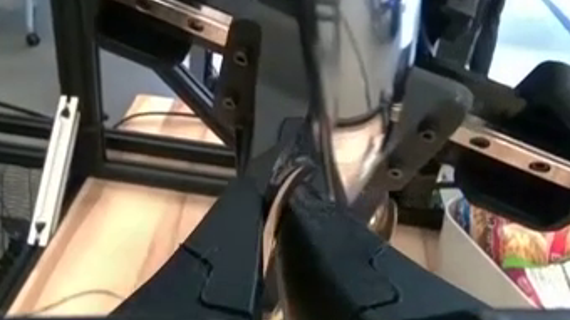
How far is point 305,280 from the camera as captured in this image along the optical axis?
0.278 ft

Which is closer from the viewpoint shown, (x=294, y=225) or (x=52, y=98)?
(x=294, y=225)

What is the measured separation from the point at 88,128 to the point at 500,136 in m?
0.48

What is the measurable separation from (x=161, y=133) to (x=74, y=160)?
0.404 feet

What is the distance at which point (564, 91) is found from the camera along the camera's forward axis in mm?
160

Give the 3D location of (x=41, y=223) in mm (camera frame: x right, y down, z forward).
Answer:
(-244, 64, 528)

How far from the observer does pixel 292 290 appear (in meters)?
0.09

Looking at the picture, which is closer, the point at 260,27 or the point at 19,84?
the point at 260,27

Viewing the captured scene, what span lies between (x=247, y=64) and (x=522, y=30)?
11.401 ft

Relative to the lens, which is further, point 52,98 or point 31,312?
point 52,98

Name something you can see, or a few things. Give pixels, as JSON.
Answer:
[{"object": "shiny silver food packet", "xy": [349, 2]}]

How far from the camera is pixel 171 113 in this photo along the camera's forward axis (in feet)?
2.36

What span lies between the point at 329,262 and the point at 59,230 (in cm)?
52.2

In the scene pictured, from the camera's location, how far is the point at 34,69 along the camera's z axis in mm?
2418

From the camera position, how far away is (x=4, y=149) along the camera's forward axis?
0.61 metres

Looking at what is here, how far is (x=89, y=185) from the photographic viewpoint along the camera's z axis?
23.56 inches

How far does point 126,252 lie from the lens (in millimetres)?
529

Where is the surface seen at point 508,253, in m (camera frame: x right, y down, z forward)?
(0.179, 0.075, 0.470)
